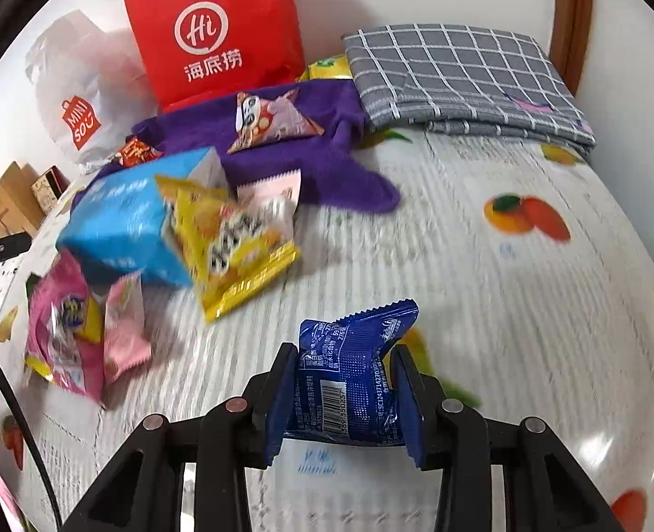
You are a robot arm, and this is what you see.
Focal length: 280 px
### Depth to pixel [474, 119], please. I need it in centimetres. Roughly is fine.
Roughly 25 cm

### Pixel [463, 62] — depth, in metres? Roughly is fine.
Roughly 0.29 m

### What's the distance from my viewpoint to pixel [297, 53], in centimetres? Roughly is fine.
Roughly 34 cm

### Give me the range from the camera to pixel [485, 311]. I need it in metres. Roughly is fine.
Roughly 0.14 m

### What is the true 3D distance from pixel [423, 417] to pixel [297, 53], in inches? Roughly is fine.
Roughly 18 in

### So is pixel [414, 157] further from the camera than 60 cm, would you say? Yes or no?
No

